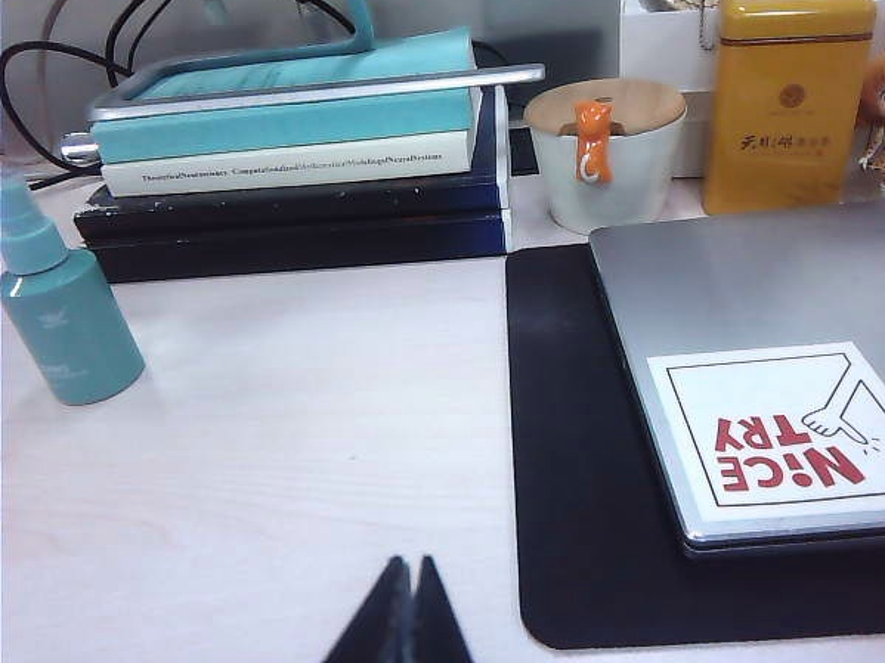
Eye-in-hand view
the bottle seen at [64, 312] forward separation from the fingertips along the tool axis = 21.4 cm
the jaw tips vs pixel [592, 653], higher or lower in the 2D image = higher
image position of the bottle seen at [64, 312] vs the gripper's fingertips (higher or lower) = higher
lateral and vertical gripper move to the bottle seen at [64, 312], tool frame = left: 20.0 cm / down: 9.4 cm
